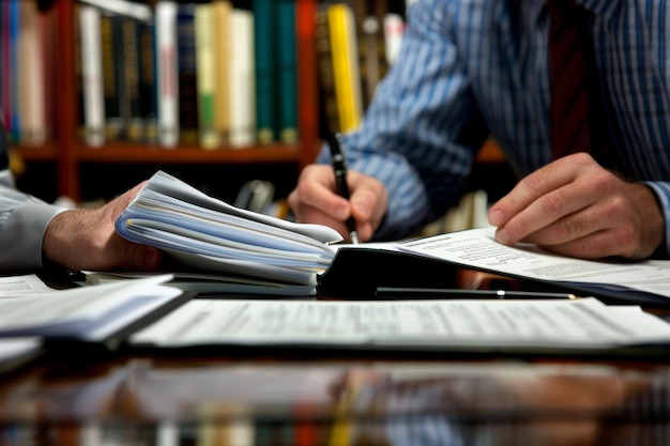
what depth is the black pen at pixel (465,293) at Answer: roughly 78.6 cm
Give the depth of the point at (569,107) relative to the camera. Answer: roughly 117.5 cm
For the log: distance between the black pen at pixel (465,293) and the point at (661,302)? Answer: roughly 14.3 cm
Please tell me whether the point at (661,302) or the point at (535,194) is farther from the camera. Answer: the point at (535,194)
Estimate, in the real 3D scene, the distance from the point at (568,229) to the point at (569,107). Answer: roughly 29.5 cm
